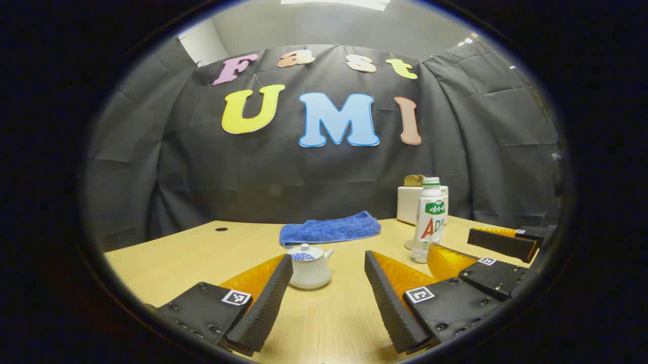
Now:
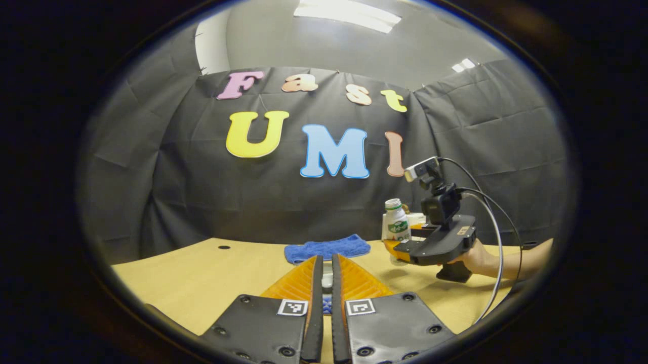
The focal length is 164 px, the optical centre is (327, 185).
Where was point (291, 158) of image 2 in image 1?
[289, 129]
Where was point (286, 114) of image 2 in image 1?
[282, 87]
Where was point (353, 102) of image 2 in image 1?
[355, 69]
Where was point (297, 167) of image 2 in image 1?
[296, 137]
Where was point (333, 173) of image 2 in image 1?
[337, 140]
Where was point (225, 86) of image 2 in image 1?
[220, 72]
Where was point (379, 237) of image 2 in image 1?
[395, 215]
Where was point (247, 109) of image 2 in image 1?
[242, 89]
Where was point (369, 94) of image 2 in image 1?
[373, 63]
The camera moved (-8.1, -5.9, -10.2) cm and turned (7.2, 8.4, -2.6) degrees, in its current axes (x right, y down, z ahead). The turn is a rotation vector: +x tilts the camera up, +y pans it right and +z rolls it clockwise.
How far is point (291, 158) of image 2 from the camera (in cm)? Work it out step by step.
Match in image 1: (289, 129)
Lens distortion: too large to triangulate
Estimated depth ≈ 77.0 cm
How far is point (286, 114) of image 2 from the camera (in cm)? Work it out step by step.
Match in image 1: (282, 87)
Lens distortion: too large to triangulate
Estimated depth ≈ 79.4 cm
